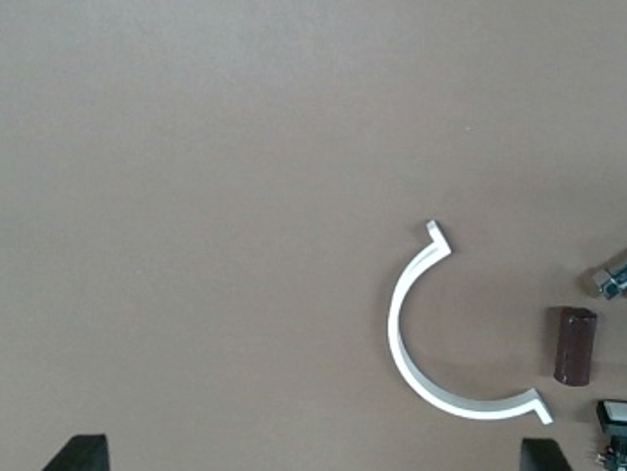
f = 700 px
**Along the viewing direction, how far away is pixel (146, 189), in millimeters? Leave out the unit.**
628

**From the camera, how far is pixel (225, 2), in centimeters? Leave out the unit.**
58.1

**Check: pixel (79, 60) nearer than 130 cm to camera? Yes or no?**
yes

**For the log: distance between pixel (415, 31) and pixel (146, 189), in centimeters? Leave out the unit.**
27.2

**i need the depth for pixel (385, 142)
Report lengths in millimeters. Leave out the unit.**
583

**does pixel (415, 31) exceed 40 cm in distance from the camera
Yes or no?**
yes

